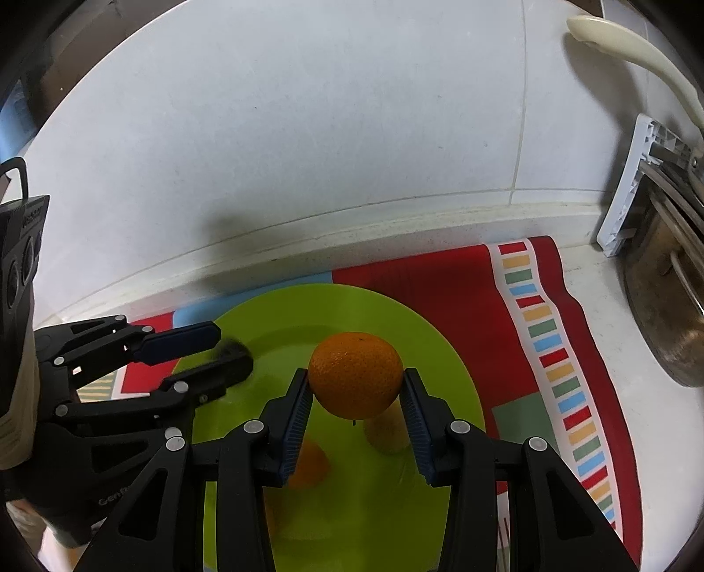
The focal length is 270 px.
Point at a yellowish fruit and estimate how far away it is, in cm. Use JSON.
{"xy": [387, 434], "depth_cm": 12.9}
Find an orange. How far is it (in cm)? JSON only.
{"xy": [355, 370], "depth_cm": 9.6}
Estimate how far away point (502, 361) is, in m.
0.163
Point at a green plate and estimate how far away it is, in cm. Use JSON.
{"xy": [375, 515], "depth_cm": 11.4}
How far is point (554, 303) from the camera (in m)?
0.176
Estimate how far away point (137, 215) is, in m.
0.154
